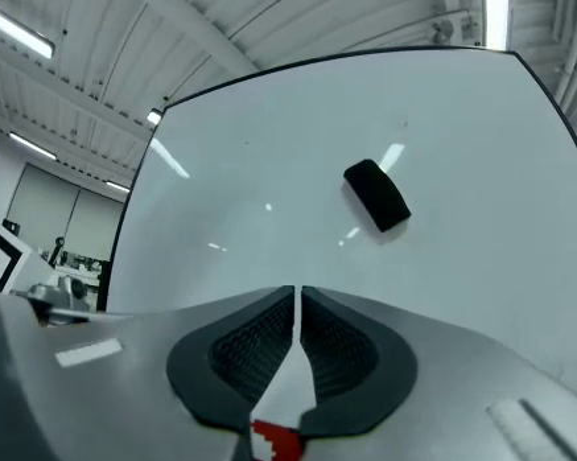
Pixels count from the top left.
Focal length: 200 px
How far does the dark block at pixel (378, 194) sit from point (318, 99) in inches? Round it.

10 in

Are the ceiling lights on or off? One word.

On

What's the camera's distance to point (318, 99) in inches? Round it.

14 in

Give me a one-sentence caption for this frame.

A gripper points up at a whiteboard with a black eraser on it, under a white industrial ceiling.

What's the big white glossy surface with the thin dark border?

a whiteboard

